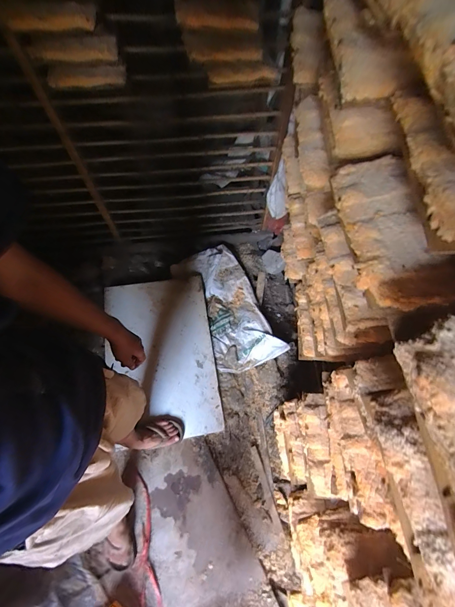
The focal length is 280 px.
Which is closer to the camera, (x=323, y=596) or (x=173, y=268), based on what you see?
(x=323, y=596)

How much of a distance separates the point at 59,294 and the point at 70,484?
0.912ft

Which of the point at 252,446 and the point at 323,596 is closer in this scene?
the point at 323,596

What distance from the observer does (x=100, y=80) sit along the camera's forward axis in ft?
2.607

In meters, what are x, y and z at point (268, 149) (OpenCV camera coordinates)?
(0.178, -0.670, 1.205)

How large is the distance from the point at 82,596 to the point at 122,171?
64.81 inches

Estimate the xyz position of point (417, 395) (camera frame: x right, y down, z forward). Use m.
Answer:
(0.150, 0.072, 0.219)

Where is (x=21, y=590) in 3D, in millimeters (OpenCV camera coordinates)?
(-685, 955, 923)

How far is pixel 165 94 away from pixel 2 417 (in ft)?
3.713

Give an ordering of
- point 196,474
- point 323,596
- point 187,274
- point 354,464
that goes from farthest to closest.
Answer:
point 187,274, point 196,474, point 323,596, point 354,464

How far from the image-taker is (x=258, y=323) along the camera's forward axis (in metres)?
1.423

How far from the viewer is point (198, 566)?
1.020 m

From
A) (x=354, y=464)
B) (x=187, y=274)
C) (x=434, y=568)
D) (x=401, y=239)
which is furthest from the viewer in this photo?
(x=187, y=274)

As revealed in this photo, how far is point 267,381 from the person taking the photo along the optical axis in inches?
53.01

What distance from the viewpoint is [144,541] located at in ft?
3.467

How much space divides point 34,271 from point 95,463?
12.63 inches

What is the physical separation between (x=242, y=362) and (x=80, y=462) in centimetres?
102.0

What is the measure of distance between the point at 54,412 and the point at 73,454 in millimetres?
81

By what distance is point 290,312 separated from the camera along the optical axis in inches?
60.58

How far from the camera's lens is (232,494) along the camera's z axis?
44.86 inches

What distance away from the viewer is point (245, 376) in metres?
1.354

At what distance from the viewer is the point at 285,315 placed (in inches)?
60.66

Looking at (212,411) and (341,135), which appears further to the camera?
(212,411)
